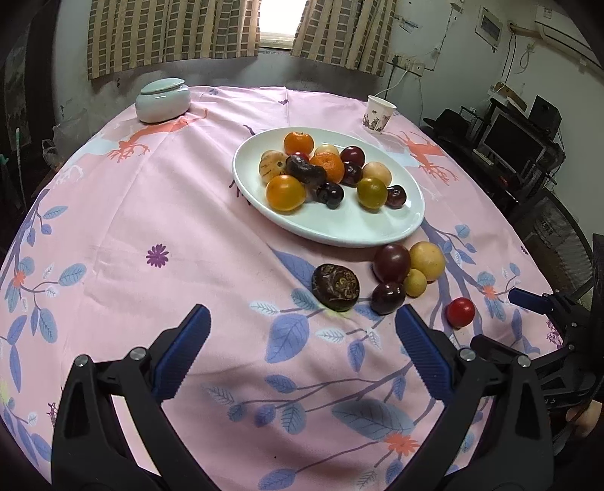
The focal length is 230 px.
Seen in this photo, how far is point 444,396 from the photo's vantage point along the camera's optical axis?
0.184 ft

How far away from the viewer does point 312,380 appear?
0.146 meters

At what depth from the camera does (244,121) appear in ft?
1.394

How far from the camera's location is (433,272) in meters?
0.214

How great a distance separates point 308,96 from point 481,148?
135.6cm

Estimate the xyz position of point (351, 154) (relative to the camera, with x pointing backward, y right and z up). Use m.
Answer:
(-0.315, 0.072, 0.123)

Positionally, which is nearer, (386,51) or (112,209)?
(112,209)

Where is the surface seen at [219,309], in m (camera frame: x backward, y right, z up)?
(-0.172, -0.066, -0.056)

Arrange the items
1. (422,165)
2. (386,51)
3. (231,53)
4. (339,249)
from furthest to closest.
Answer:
1. (386,51)
2. (231,53)
3. (422,165)
4. (339,249)

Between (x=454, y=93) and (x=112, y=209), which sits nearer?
(x=112, y=209)

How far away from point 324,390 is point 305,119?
1.646 feet

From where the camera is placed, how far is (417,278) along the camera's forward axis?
204mm

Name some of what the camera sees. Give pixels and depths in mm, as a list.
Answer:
- paper cup (381, 113): 452 mm
- big yellow fruit (427, 262): 215 mm
- red tomato (460, 312): 181 mm
- lidded pale ceramic jar (163, 100): 362 mm
- wrinkled dark passion fruit (335, 286): 186 mm
- white oval plate (350, 230): 253 mm

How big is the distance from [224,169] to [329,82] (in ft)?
3.429

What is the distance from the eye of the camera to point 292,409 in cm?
13.1

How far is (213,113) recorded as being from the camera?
42.2 centimetres

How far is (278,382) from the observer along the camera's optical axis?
0.142m

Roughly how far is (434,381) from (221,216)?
0.232m
